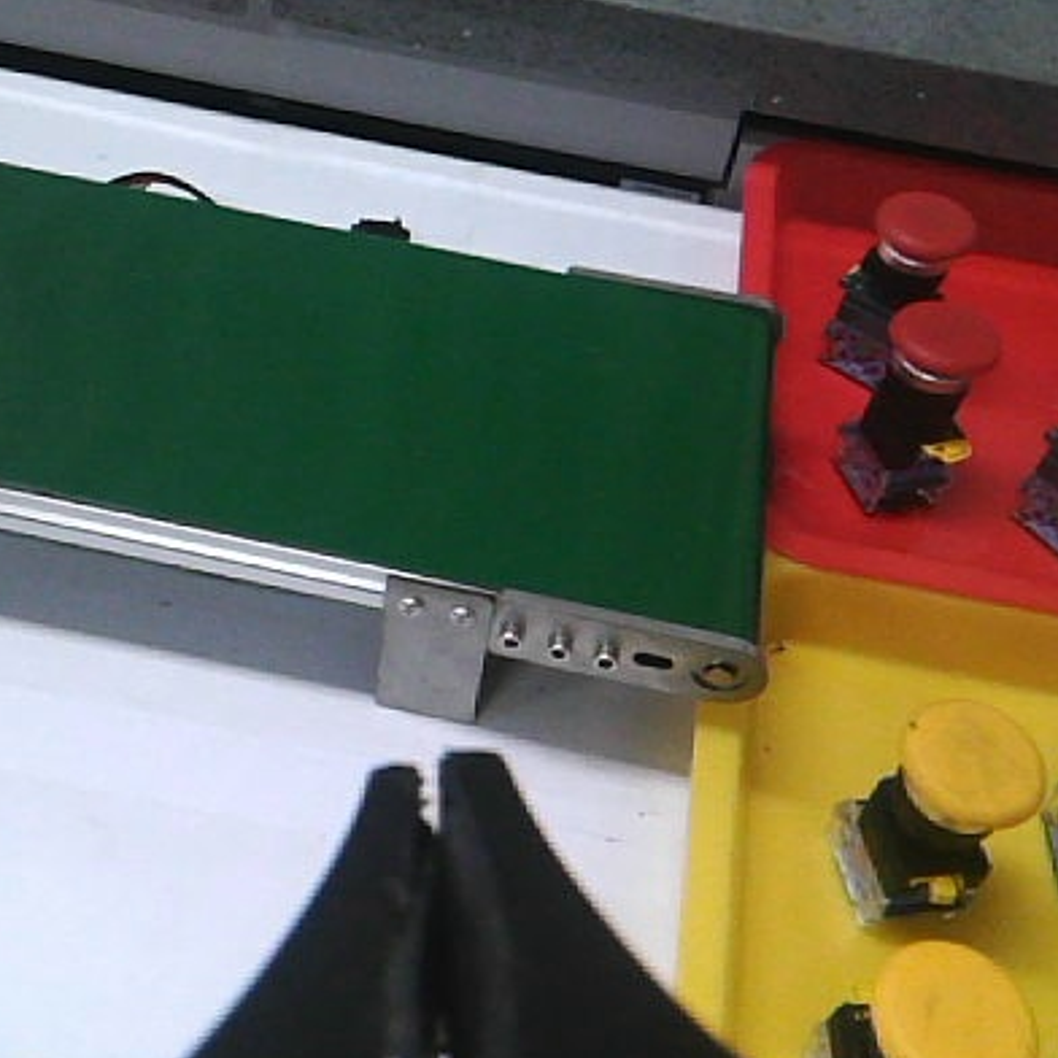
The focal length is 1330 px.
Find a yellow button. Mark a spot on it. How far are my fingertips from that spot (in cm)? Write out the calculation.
Where the fingertips would meet: at (457, 865), depth ≈ 11.7 cm
Yellow button: at (956, 1032), depth ≈ 30.7 cm
Forward = object depth − fingertip depth = 30.7 − 11.7 = 19.0 cm
Right of the fingertips ≈ 11.9 cm
Down from the fingertips ≈ 9.0 cm
Distance = √(forward² + right² + down²) = √(19.0² + 11.9² + 9.0²) = 24.2 cm
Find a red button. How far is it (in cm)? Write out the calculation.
Pixel: (945, 341)
Edge pixels: (892, 341), (999, 341)
Size in the image = 999 − 892 = 107 px
Physical size ≈ 3.7 cm
Depth = focal length × physical size ÷ size in the image = 1330 × 3.7 ÷ 107 = 46.0 cm
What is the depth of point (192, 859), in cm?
40.2
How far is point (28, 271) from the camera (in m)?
0.461
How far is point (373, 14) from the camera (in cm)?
59.1
